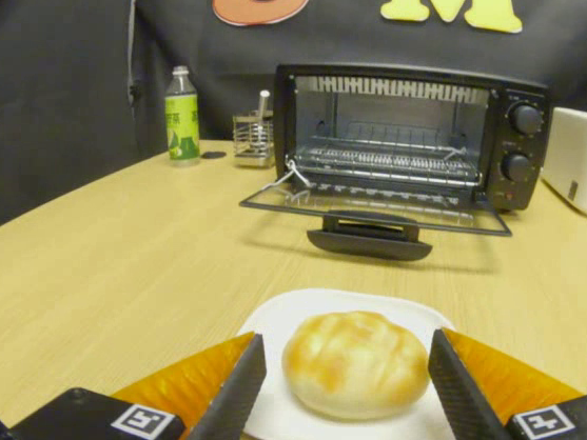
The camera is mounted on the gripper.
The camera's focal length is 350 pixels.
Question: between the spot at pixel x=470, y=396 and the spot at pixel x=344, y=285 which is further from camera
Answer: The spot at pixel x=344, y=285.

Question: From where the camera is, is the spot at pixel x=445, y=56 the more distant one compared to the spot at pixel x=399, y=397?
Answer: Yep.

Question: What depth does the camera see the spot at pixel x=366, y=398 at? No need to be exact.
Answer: 12 centimeters.

